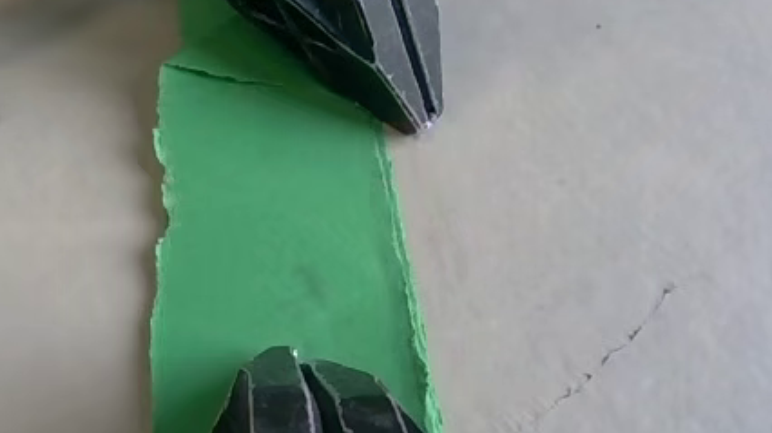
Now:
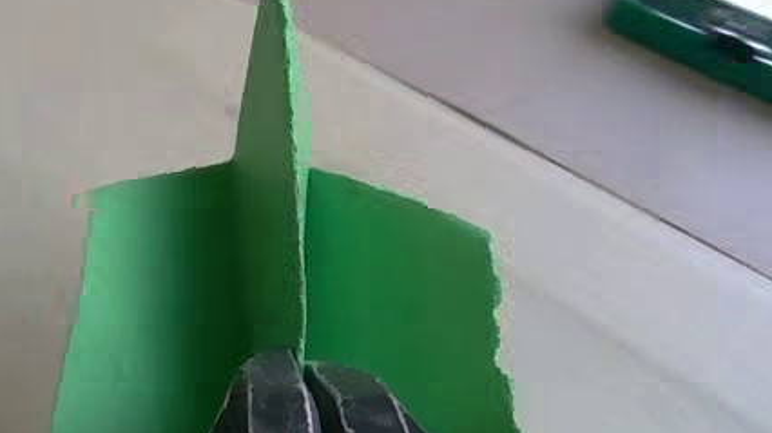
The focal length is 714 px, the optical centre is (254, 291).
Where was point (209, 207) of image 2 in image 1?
moved
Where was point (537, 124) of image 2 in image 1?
out of view
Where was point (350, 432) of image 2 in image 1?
on the gripper
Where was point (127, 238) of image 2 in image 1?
moved
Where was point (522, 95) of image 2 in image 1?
out of view
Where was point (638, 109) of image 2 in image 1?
out of view
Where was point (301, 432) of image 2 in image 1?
on the gripper
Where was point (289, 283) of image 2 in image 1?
moved
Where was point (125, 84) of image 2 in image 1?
out of view
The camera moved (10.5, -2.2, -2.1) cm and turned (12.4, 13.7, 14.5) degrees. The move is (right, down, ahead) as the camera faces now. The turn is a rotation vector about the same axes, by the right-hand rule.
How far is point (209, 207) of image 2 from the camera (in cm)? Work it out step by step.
Match in image 1: it moved, so can't triangulate
Estimated depth: about 14.6 cm
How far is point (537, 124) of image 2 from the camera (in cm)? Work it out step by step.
Match in image 1: out of view, so can't triangulate
Estimated depth: about 23.4 cm
